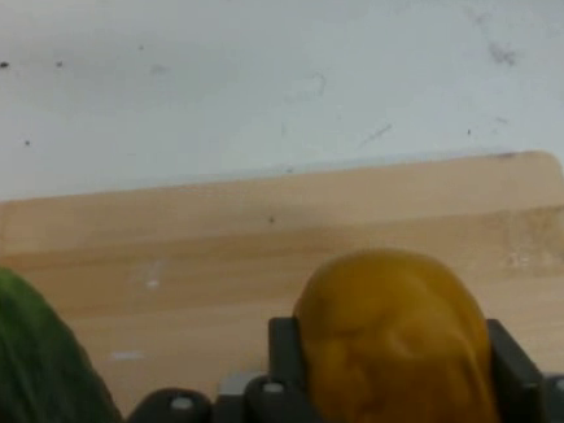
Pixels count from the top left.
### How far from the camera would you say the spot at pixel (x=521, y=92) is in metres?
Maybe 0.285 m.

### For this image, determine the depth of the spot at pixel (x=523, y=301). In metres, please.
Depth: 0.242 m.

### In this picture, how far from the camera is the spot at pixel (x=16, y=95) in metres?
The spot at pixel (x=16, y=95) sits about 0.281 m away.

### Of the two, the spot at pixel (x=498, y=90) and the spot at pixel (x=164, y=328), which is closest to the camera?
Should be the spot at pixel (x=164, y=328).

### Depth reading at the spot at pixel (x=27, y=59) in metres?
About 0.287 m from the camera.

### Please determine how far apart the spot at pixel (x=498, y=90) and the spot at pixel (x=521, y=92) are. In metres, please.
Just about 0.008 m.

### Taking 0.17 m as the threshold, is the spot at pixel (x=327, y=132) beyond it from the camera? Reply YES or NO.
YES

